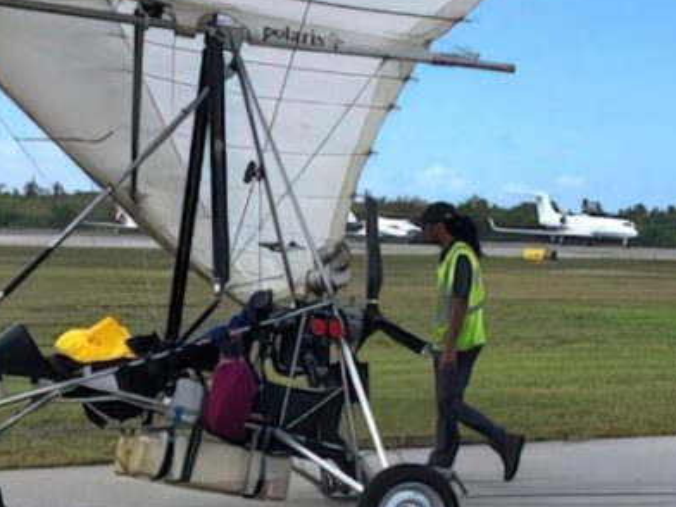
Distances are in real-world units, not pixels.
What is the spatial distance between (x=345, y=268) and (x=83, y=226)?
1.62m

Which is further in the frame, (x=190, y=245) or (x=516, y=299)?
(x=516, y=299)

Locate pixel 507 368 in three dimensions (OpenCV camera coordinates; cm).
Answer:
(217, 147, 1546)

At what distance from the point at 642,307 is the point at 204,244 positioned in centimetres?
2086

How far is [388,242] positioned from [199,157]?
60.5m

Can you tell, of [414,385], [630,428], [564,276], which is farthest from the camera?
[564,276]

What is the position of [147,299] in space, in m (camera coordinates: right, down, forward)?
(-1.38, 0.33, 8.75)

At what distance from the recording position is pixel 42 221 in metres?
10.4

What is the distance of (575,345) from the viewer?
1881 cm

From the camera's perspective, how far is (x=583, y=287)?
3566cm

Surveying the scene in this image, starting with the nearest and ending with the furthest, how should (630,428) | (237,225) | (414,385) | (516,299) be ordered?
(237,225) → (630,428) → (414,385) → (516,299)

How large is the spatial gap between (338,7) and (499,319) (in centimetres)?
1624

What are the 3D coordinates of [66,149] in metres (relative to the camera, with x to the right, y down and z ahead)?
(-1.71, -0.66, 7.62)

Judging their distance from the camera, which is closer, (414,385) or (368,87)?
(368,87)

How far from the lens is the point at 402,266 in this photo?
4251 centimetres

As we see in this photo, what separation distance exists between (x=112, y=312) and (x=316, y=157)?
265cm

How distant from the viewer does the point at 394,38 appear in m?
8.38

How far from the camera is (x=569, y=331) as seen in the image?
21.2 metres

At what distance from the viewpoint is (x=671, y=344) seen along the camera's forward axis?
19531 millimetres

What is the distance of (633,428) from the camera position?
1103 centimetres

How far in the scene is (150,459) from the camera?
6.57 m

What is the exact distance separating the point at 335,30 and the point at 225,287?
206 centimetres

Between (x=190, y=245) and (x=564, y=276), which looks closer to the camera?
(x=190, y=245)
